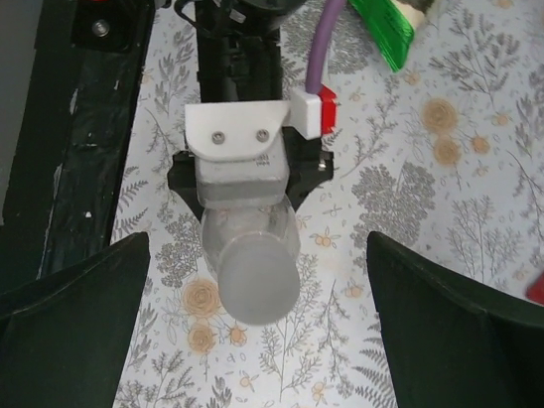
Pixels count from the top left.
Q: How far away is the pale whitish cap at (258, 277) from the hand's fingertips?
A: 14 mm from the fingertips.
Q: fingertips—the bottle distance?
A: It's 7 mm.
